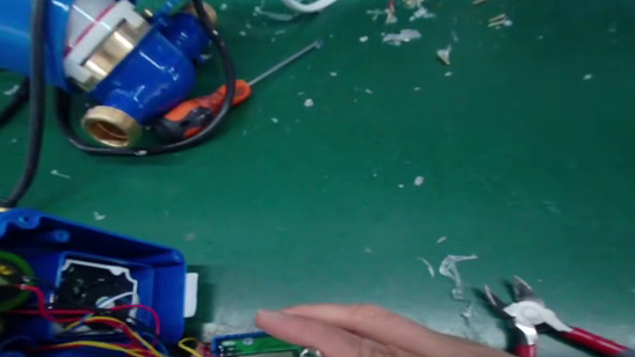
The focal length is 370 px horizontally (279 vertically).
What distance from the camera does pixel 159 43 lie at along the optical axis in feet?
0.815

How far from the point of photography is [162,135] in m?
0.259

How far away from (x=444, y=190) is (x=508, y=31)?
0.218m

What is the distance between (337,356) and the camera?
0.108 metres

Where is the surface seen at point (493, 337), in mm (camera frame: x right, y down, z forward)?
(92, 110, 185)

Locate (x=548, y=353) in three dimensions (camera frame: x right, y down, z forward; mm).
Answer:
(117, 117, 179)

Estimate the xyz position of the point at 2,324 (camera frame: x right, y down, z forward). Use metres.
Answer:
(-0.107, 0.064, 0.102)

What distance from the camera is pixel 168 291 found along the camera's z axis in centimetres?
16.9

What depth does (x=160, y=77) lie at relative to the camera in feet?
0.816

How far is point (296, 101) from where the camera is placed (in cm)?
31.0

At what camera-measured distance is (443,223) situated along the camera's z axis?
0.774 feet

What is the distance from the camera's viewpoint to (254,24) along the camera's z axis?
0.382m

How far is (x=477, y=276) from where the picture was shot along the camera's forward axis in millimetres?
208
